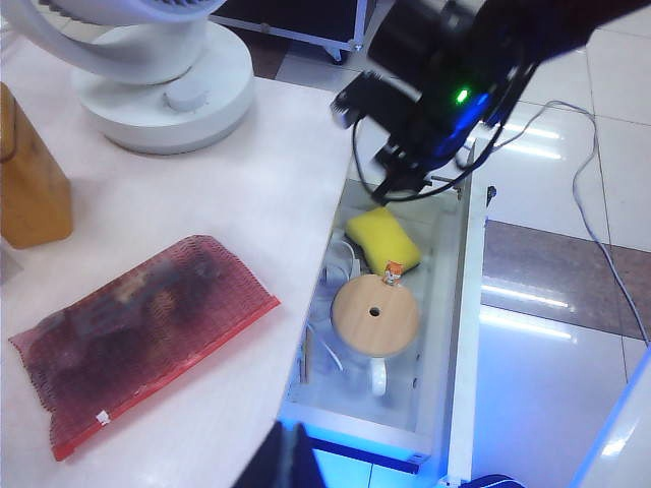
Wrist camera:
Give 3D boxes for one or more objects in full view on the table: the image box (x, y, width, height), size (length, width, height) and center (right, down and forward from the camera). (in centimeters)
1. red mesh zipper pouch: [10, 236, 269, 225]; [19.8, 10.8, 3.8]; [-15.3, 7.4, 40.7] cm

